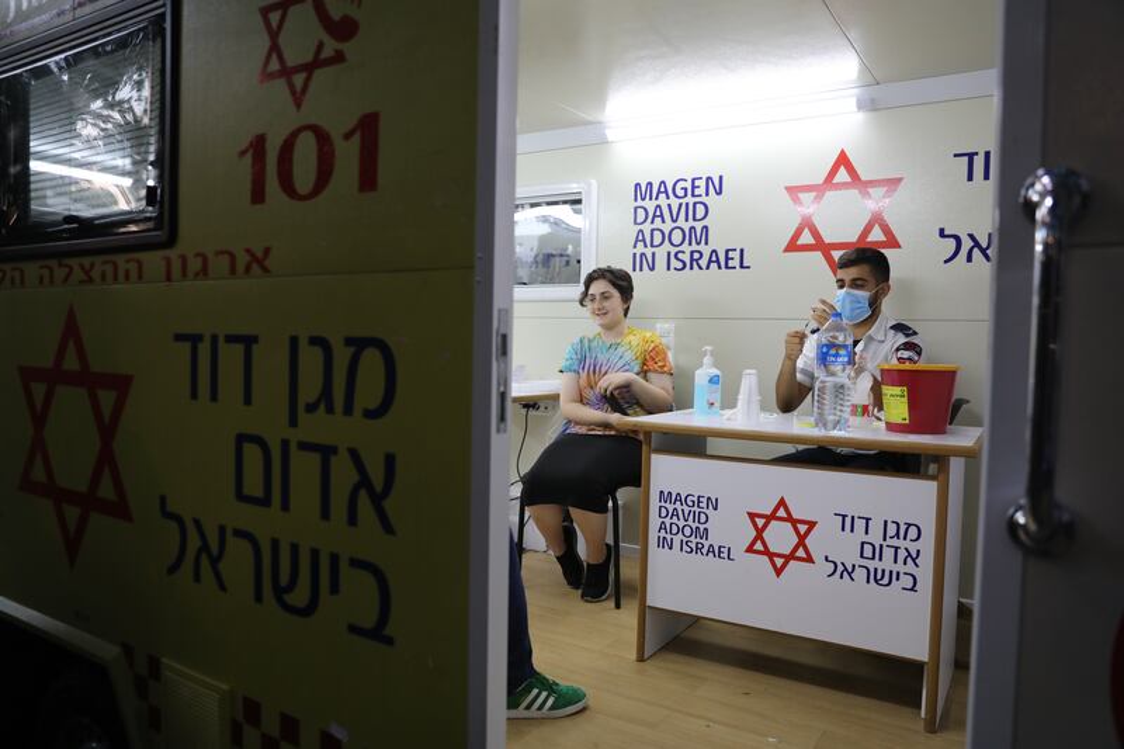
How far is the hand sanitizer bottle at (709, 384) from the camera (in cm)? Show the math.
Edge pixels: (709, 346), (706, 415)
True size ≈ 30.2 cm
Apparent size = √((709 - 706)² + (415 - 346)²) = 69 px
Focal length ≈ 780 px
Distance from the camera = focal length · true size / apparent size = 780 · 30.2 / 69 = 341.4 cm
